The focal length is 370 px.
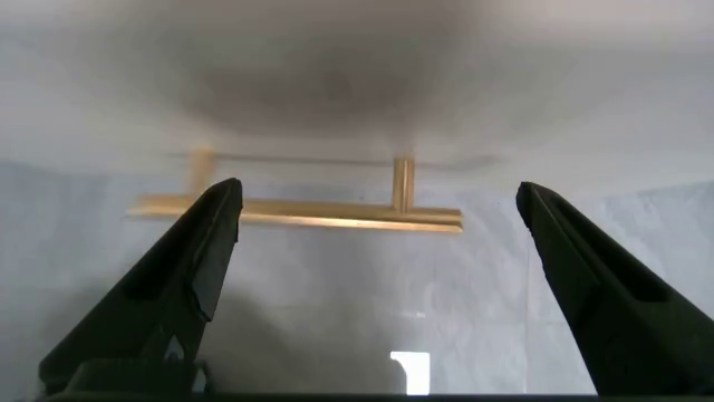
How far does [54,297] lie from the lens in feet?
1.93

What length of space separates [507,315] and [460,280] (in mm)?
92

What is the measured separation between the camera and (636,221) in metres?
0.61

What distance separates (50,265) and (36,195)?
120mm

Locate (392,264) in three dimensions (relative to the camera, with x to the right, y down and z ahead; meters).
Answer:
(0.055, 0.103, 0.596)

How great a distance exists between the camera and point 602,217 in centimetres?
61.3

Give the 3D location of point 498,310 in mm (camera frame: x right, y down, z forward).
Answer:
(226, 178, 591)

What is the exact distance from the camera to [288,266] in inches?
23.32

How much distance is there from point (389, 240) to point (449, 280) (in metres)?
0.12

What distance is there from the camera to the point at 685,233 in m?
0.61

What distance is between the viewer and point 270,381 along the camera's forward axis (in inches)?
23.07

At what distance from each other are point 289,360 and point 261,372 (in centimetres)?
4.9

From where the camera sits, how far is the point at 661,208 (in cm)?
61.3

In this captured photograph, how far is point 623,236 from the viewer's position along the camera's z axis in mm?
609

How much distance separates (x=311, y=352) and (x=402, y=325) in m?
0.15

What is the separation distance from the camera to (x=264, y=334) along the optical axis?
58.7cm

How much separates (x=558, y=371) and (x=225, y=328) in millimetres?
533

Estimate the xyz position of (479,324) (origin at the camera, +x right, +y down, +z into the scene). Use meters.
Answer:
(0.194, 0.199, 0.588)
